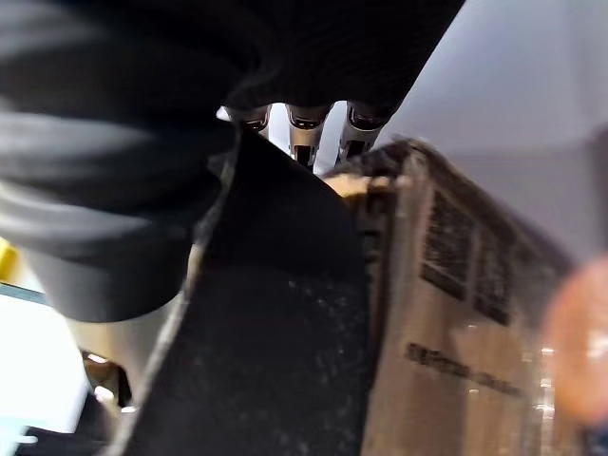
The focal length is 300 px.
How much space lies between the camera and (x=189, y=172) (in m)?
0.063

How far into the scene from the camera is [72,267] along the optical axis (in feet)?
0.201

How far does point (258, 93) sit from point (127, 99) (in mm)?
45

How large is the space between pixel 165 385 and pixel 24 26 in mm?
68

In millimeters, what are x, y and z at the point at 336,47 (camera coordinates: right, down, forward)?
(11, -46, 71)

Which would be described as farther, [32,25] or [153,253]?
[153,253]

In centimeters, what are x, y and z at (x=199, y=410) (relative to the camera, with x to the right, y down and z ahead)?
(-2.1, 3.9, 7.0)

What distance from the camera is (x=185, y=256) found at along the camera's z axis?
0.239ft

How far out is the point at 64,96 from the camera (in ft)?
0.154

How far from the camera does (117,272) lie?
0.064m

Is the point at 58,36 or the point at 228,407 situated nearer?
the point at 58,36

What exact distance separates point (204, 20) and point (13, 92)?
1.26 inches

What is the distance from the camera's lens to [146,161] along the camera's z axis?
0.054m

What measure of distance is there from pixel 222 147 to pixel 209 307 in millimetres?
39

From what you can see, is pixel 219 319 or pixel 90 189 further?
pixel 219 319

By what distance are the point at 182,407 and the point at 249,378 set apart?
21mm

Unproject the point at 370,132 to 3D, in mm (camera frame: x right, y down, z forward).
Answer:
(34, -46, 125)

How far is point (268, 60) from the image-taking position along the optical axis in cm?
6.6

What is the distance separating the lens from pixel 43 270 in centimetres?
6.2

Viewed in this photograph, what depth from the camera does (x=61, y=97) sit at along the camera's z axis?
0.047 meters
